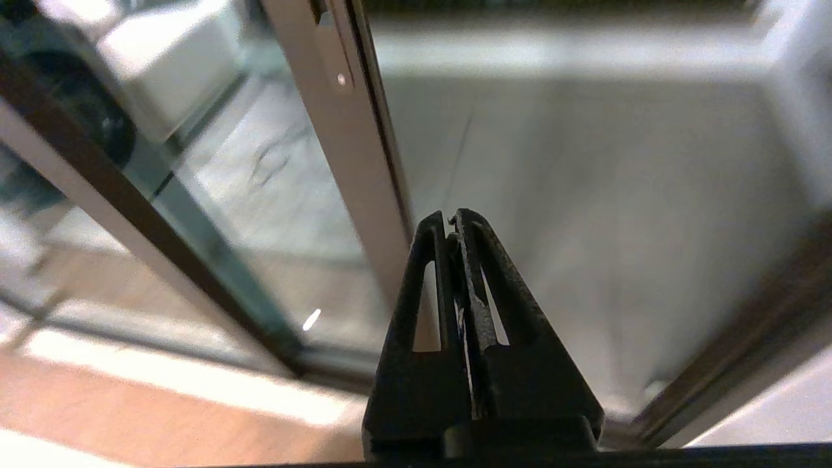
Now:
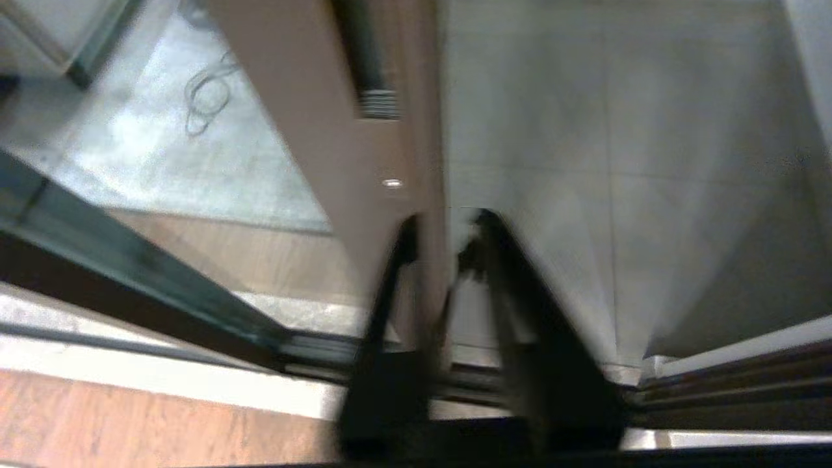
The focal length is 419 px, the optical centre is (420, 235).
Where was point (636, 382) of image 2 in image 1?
[635, 410]
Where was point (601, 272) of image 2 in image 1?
[603, 307]
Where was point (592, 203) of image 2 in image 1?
[595, 245]
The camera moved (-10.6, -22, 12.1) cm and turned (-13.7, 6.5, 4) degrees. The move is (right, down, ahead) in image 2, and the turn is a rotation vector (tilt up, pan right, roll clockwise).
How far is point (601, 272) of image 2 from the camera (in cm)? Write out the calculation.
Same point in image 1: (603, 307)
Lens distortion: small
Corrected for the turn = (603, 307) rotated by (13.7, -6.5, -4) degrees = (548, 195)
Parallax in y = 195 - 272 = -77 px
Pixels from centre = 195 - 235 = -40 px
Depth = (focal length * move down - pixels from centre * move ahead) / parallax = (419 * (-22) - (-40) * 12.1) / (-77) = (-9218 - (-484)) / (-77) = -8734 / (-77) = 113.4 cm
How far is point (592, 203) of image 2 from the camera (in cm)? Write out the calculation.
Same point in image 1: (595, 245)
Lens distortion: small
Corrected for the turn = (595, 245) rotated by (13.7, -6.5, -4) degrees = (542, 134)
Parallax in y = 134 - 203 = -69 px
Pixels from centre = 134 - 235 = -101 px
Depth = (focal length * move down - pixels from centre * move ahead) / parallax = (419 * (-22) - (-101) * 12.1) / (-69) = (-9218 - (-1222.1)) / (-69) = -7995.9 / (-69) = 115.9 cm
